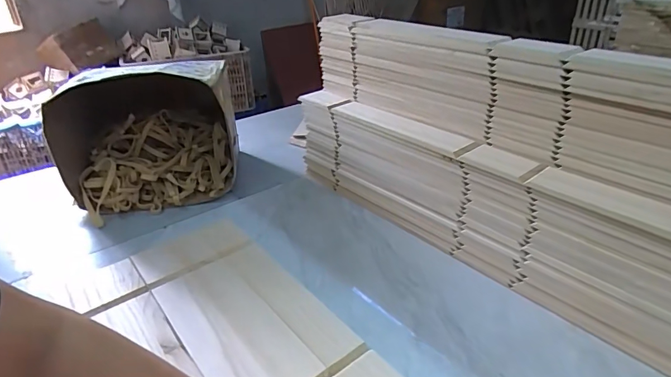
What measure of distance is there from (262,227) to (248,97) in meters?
1.668

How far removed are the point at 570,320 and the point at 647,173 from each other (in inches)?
8.07

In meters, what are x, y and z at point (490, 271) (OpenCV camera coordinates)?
(0.227, 0.122, 0.626)

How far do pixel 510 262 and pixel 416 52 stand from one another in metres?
0.344

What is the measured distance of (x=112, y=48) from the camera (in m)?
2.004

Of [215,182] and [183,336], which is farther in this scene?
[215,182]

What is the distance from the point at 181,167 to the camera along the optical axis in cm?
85.9

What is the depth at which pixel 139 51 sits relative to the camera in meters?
2.101

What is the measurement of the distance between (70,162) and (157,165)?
0.149m

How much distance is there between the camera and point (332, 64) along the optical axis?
83.7 cm

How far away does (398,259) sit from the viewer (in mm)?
675

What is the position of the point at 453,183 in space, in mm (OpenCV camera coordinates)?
(174, -7, 630)

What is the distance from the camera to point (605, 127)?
0.509 metres

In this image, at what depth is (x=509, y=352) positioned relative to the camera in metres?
0.508

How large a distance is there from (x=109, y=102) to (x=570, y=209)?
36.00 inches

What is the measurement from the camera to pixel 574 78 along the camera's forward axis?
50.2 cm

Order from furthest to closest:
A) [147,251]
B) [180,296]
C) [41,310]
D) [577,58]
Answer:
[147,251], [180,296], [577,58], [41,310]

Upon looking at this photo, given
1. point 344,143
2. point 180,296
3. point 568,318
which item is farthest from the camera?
point 344,143

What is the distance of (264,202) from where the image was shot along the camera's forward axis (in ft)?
2.766

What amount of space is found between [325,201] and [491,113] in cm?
35.7

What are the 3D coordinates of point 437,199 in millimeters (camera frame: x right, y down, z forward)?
(160, 17, 666)

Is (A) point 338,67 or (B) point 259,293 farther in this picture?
(A) point 338,67

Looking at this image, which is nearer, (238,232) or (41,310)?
(41,310)
